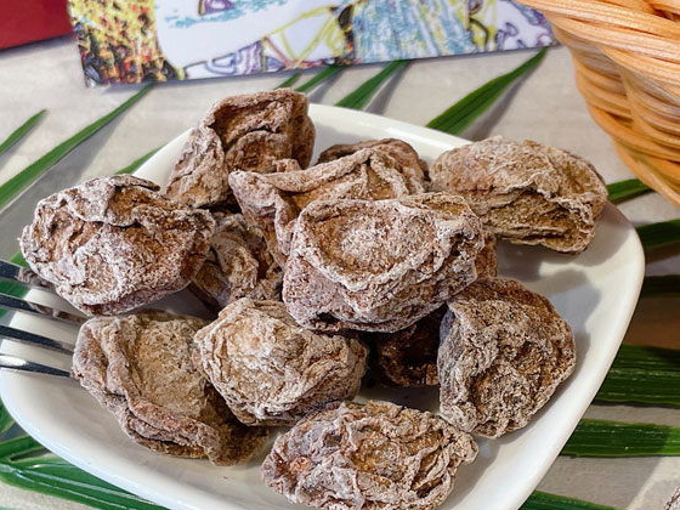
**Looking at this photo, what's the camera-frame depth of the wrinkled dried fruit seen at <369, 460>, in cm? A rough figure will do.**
24 centimetres

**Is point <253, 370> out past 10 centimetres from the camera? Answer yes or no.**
yes

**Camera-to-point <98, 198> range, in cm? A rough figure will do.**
25 centimetres

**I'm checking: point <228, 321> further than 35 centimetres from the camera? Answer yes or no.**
no

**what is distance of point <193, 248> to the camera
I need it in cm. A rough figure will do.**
26 centimetres

